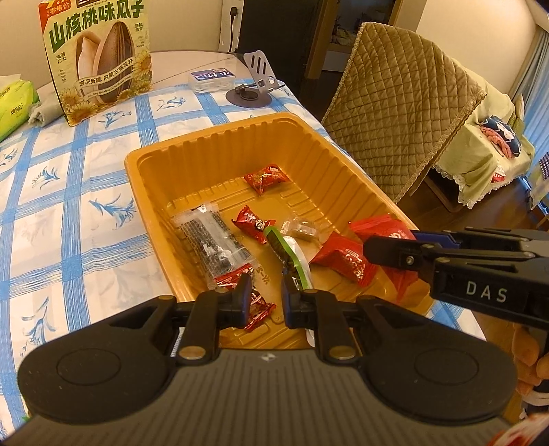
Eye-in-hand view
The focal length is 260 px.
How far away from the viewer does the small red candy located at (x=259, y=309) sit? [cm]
21.2 centimeters.
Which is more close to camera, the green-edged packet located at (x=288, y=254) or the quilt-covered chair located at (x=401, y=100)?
The green-edged packet.
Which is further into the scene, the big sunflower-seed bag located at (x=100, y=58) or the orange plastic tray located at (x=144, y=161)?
The big sunflower-seed bag.
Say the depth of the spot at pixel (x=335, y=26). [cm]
244.1 centimeters.
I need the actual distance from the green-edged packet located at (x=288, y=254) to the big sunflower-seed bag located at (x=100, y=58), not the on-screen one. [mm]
436 millimeters.
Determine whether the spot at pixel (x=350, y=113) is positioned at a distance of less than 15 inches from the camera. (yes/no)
No.
